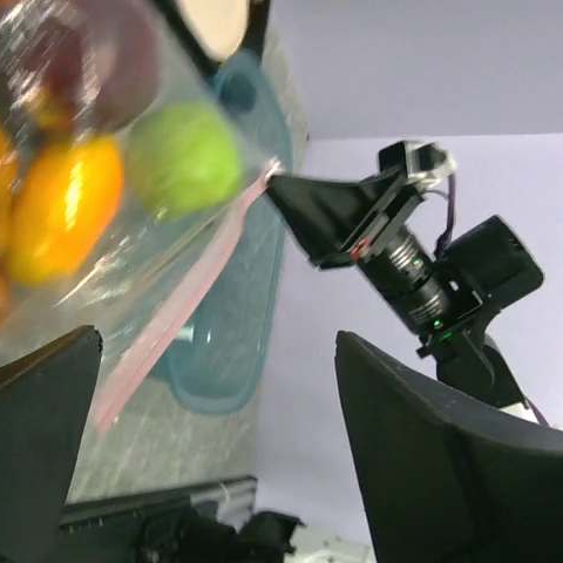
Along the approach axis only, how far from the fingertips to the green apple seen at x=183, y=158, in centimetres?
Looks like 15.5 centimetres.

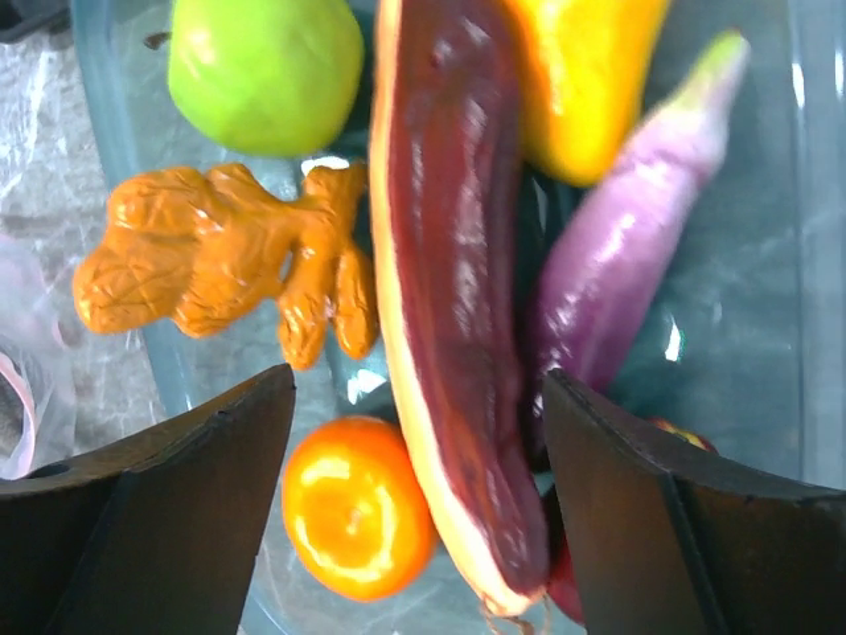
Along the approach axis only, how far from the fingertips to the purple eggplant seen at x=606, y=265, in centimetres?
Looks like 5.1 centimetres.

